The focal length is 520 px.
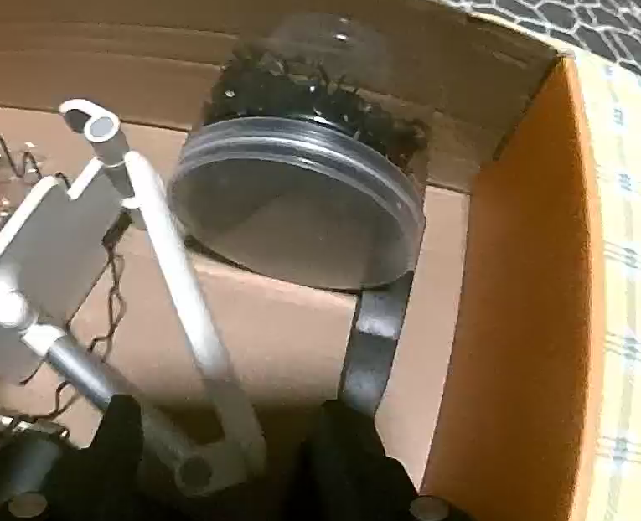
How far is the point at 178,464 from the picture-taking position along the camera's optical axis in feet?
0.41

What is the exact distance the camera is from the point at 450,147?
0.660ft

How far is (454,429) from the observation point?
6.45 inches

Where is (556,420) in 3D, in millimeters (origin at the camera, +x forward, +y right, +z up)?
(105, 55, -35)

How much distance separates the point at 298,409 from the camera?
0.594 feet

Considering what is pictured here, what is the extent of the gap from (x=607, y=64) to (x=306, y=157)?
27.1 centimetres

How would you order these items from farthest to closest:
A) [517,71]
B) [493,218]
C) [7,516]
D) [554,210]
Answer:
[493,218]
[517,71]
[554,210]
[7,516]

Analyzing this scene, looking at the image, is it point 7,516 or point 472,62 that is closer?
point 7,516

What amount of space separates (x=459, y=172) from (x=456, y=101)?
1.53 inches

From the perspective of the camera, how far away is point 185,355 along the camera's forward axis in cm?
18.6

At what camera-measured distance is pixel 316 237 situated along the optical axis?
0.526ft

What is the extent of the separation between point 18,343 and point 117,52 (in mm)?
125

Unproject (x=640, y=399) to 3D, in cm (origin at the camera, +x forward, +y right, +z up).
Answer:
(19.6, 14.9, -6.0)

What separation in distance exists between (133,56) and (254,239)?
3.86 inches

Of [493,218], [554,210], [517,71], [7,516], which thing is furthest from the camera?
[493,218]

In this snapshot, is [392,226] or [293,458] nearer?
[392,226]

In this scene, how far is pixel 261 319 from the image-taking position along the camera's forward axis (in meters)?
0.19

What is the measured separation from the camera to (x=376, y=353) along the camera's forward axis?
186 millimetres

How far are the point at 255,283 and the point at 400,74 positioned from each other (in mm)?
97

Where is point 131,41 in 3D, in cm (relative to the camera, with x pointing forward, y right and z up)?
(18.5, -7.3, 9.0)

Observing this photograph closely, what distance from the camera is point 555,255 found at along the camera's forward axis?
132 millimetres

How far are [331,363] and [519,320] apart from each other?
0.242ft

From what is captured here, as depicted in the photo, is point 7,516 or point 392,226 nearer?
point 7,516
